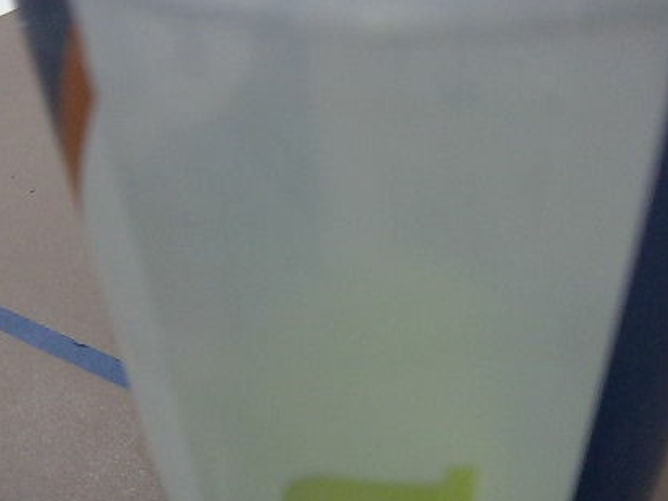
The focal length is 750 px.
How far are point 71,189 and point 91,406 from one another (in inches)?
5.40

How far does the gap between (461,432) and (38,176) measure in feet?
1.033

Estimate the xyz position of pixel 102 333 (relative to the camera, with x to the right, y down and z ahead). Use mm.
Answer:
(-93, 33, 303)

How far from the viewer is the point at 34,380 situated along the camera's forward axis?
0.937ft

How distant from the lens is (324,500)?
0.149 meters

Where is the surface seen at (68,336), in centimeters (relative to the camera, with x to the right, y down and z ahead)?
(-10.7, 3.5, 30.2)

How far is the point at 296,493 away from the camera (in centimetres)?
15.1

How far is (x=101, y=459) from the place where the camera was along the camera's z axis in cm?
25.8

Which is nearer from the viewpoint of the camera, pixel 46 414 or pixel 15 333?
pixel 46 414

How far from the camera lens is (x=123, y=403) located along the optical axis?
27.6cm

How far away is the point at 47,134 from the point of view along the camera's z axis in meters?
0.429

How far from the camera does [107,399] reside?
0.277 m

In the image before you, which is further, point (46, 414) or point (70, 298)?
point (70, 298)

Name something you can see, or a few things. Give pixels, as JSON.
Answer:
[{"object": "can wall", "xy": [369, 267]}]

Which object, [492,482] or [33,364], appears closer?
[492,482]

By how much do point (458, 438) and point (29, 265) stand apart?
0.823ft

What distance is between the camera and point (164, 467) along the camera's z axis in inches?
9.64

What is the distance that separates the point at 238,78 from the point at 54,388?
0.175 m
